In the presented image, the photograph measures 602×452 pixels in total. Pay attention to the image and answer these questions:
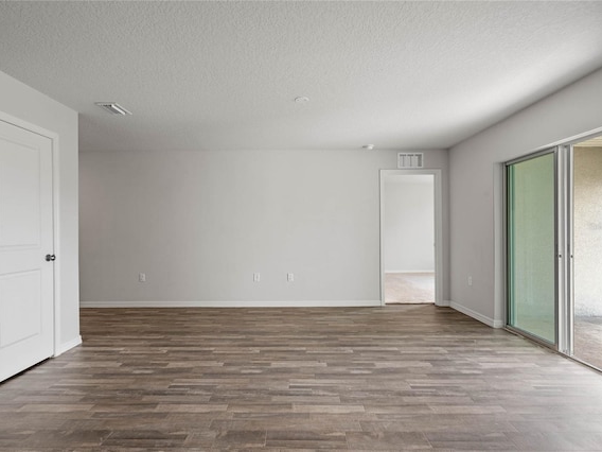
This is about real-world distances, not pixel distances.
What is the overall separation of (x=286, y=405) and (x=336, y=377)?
64cm

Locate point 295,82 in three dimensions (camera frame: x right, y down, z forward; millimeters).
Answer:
(-54, -1258, 3202)

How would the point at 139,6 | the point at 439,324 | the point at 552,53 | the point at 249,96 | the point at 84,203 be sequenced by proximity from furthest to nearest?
the point at 84,203 > the point at 439,324 > the point at 249,96 > the point at 552,53 > the point at 139,6

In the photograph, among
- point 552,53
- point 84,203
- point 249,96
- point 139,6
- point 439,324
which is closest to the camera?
point 139,6

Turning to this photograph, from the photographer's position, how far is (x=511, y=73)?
3.07 m

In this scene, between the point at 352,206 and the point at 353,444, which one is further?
the point at 352,206

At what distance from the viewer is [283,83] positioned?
3217mm

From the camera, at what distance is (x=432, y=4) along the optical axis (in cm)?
214

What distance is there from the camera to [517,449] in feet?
6.87

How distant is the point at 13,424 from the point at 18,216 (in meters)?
1.68

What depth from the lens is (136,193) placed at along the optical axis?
5.92m

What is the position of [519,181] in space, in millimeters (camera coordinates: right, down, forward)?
(2576, -519, 4424)

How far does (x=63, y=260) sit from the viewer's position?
12.1ft

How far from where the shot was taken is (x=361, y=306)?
5.95m

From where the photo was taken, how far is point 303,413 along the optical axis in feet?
7.99

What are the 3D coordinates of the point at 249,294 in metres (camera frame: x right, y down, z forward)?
(-0.85, 1.12, 5.95)

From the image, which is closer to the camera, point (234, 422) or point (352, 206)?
point (234, 422)

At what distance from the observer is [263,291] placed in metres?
5.96

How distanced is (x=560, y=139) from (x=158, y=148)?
522 centimetres

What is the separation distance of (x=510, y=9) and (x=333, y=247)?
13.8 feet

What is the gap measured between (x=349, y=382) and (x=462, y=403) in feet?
2.68

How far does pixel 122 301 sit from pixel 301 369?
3978 millimetres
